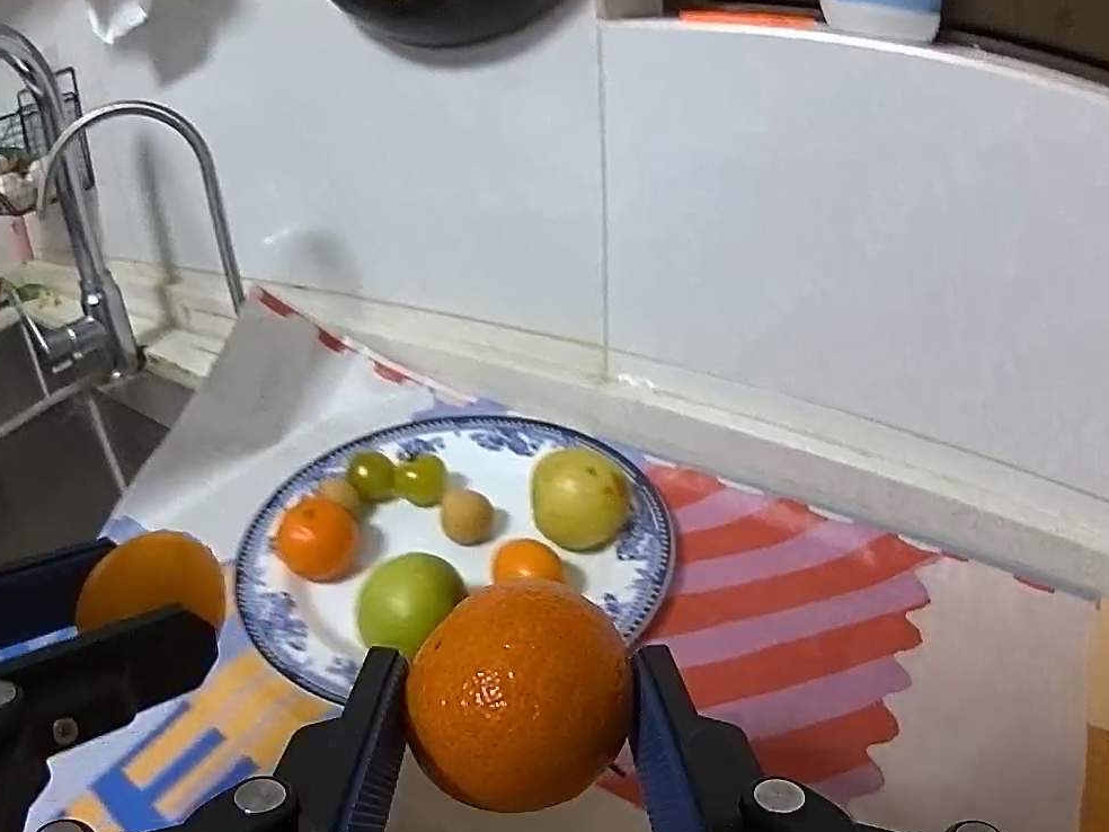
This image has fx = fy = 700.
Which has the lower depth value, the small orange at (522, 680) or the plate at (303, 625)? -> the small orange
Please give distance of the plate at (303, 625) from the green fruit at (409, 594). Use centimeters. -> 7.1 cm
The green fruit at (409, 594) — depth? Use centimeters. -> 26.7 cm
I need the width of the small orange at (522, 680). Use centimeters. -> 3.4 cm
